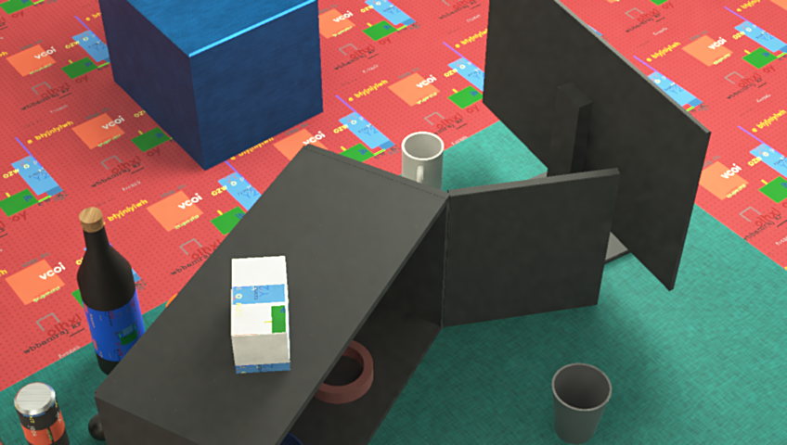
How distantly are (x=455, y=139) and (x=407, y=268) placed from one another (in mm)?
1454

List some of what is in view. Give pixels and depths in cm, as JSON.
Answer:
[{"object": "cup", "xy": [579, 394], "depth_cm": 180.6}, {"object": "box", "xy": [260, 315], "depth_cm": 149.6}]

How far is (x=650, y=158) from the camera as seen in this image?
1.809 m

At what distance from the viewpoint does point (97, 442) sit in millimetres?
1791

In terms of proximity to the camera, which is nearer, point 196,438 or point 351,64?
point 196,438

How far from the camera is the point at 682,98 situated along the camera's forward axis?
3.413 meters

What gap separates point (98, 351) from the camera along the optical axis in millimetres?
1842

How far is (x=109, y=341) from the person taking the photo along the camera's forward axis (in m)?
1.811

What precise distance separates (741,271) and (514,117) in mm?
442

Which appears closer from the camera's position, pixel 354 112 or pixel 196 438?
pixel 196 438

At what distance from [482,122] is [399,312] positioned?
1468mm

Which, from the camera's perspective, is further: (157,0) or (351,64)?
(351,64)

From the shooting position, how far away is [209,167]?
3203mm

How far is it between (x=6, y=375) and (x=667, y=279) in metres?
1.531

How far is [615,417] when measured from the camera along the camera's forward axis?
5.987 feet

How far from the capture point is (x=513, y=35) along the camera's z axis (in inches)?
79.51

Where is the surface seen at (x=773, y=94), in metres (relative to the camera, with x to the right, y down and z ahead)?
(1.023, -0.346, 3.428)

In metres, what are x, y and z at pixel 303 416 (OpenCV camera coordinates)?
(-0.128, 0.276, 1.809)
